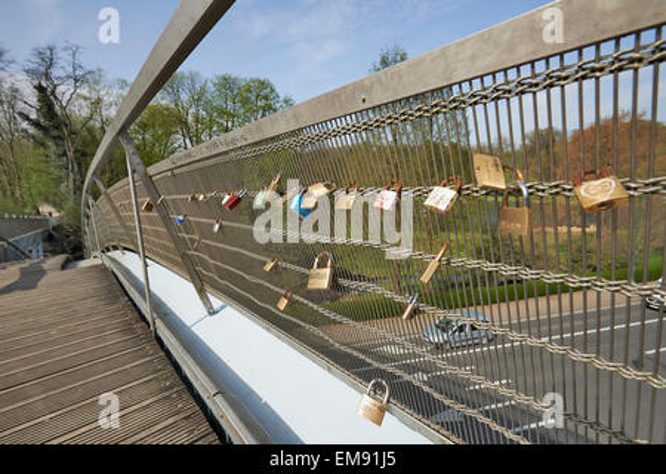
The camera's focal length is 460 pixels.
> The silver padlock at (373, 403) or the padlock at (600, 191), farther from camera?
The silver padlock.
> The padlock at (600, 191) and the silver padlock at (373, 403): distance?
0.423 m.
> What is the depth separation between point (540, 245) and point (361, 217), the farther of the two?
0.158 m.
> Is point (517, 57) more than 0.19 m from where the picture was taken?
Yes.
> please estimate depth for point (552, 76)
0.419 m.
